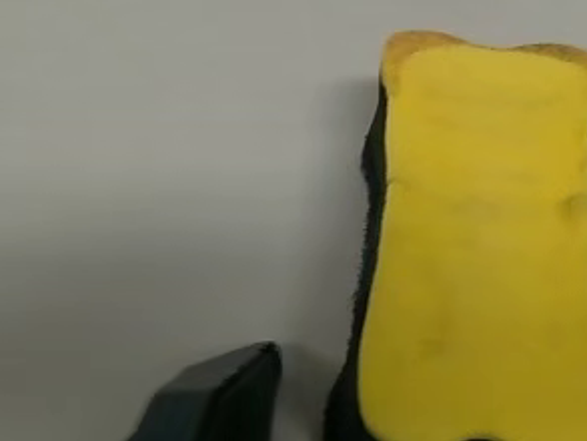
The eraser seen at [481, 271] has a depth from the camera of 97 mm.
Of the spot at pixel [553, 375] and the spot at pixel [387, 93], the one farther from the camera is the spot at pixel [387, 93].
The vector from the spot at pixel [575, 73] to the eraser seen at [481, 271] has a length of 37 mm.
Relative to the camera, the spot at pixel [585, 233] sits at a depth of 100 mm.
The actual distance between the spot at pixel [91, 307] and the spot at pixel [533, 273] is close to 65 mm.
